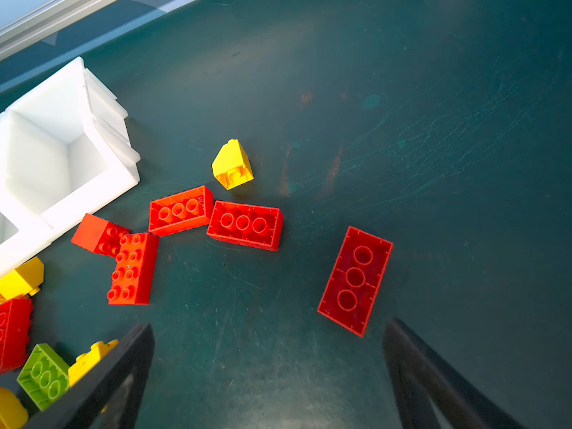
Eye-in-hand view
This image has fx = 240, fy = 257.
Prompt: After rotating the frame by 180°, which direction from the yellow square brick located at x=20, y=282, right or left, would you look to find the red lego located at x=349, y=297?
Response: left

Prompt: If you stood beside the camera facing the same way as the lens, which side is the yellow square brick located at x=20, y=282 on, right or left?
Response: left

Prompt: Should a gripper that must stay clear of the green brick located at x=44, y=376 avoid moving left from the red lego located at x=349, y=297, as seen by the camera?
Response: yes

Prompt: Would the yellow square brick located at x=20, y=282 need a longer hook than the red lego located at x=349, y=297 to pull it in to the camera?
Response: yes

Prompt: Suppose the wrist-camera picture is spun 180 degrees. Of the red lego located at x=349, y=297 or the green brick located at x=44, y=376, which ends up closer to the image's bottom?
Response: the red lego

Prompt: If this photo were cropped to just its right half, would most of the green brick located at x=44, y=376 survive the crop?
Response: no

